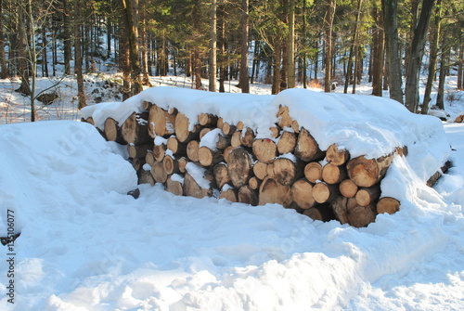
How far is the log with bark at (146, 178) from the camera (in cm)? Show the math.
Edge pixels: (138, 181), (155, 181)
Physical span ≈ 26.4 cm
Apparent span = 155 − 138 = 17 px
Focal length ≈ 320 px
Distance = focal length × physical span / apparent span = 320 × 26.4 / 17 = 496.9 cm
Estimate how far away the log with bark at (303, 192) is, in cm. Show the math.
Edge pixels: (300, 179), (306, 209)
Physical span ≈ 33.6 cm
Apparent span = √((306 − 300)² + (209 − 179)²) = 31 px
Distance = focal length × physical span / apparent span = 320 × 33.6 / 31 = 346.8 cm
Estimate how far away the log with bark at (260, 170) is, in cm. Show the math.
Edge pixels: (260, 161), (260, 179)
Physical span ≈ 21.6 cm
Apparent span = 179 − 161 = 18 px
Distance = focal length × physical span / apparent span = 320 × 21.6 / 18 = 384.0 cm
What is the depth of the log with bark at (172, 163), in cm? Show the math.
Edge pixels: (169, 155), (169, 175)
Physical span ≈ 29.0 cm
Apparent span = 175 − 155 = 20 px
Distance = focal length × physical span / apparent span = 320 × 29.0 / 20 = 464.0 cm
